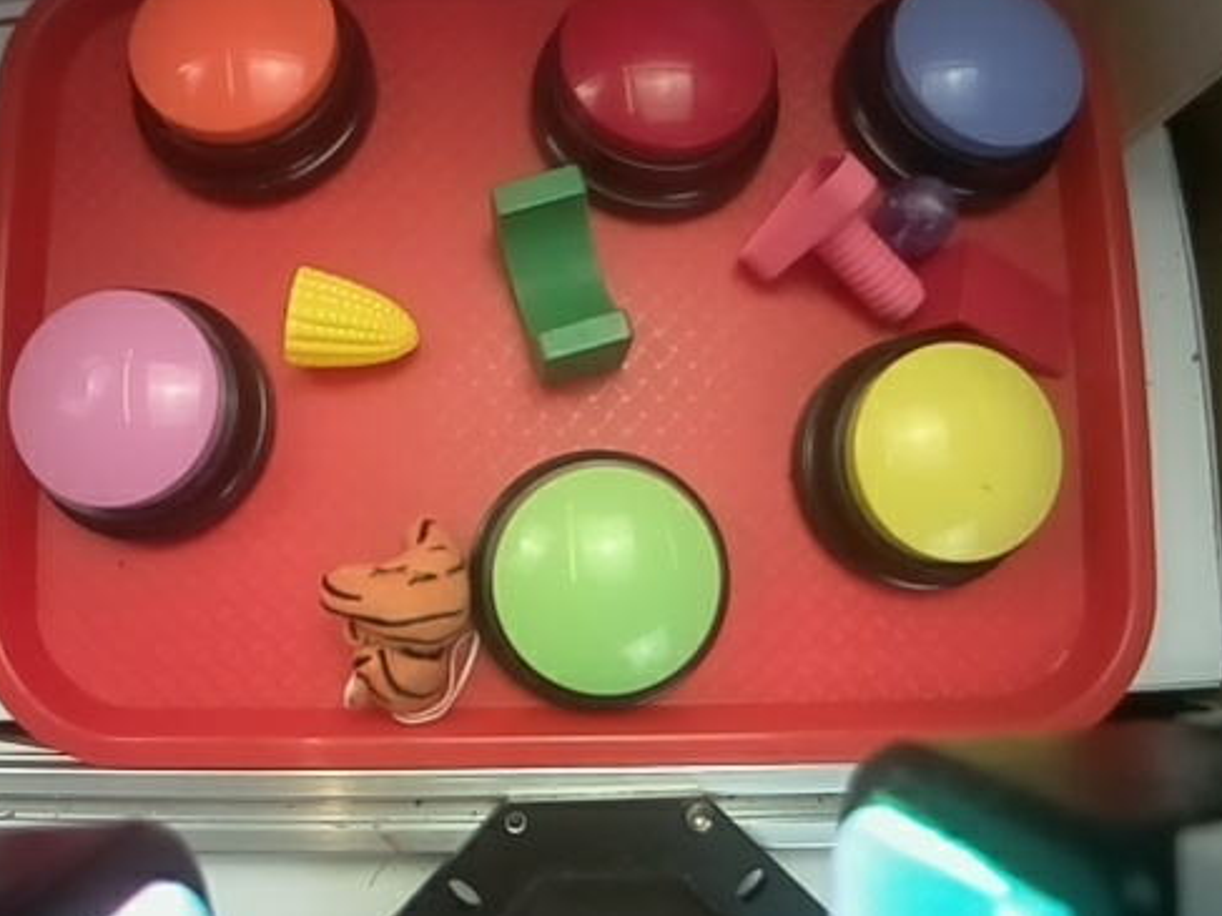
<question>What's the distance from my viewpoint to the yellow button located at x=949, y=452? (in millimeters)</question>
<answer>about 261 mm</answer>
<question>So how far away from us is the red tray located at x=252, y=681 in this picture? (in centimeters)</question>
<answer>about 28.5 cm</answer>
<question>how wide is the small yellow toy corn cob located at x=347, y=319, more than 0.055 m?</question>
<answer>nope</answer>
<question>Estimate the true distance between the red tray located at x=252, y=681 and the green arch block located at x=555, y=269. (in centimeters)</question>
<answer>about 17.5 cm</answer>
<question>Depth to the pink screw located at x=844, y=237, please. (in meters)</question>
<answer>about 0.266 m</answer>
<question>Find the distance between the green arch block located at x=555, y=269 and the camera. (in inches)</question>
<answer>about 11.0 in</answer>
